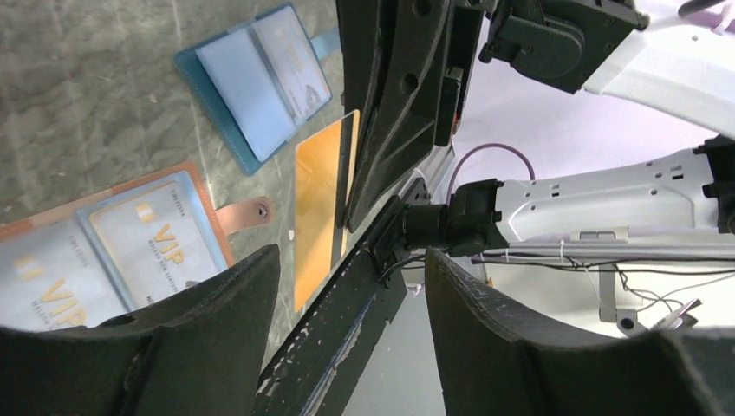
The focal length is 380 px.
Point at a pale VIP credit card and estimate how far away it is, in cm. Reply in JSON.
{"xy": [146, 229], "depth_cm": 22.8}
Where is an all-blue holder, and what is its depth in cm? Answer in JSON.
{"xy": [258, 112], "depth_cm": 31.0}
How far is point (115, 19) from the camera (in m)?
0.230
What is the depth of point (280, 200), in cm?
34.4
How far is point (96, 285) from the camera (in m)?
0.204
